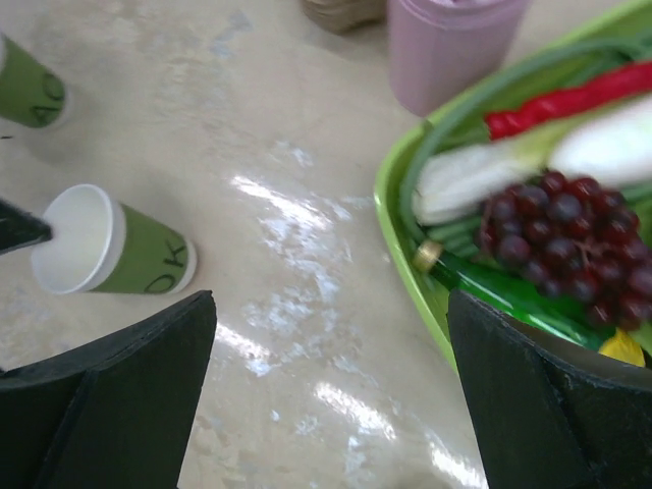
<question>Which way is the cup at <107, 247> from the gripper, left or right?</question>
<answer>Left.</answer>
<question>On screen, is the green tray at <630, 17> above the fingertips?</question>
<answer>Yes.</answer>
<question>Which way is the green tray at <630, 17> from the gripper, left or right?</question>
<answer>Right.</answer>
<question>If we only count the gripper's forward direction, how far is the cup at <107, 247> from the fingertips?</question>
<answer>10.4 cm.</answer>
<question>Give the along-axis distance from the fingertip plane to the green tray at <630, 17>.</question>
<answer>24.9 cm.</answer>
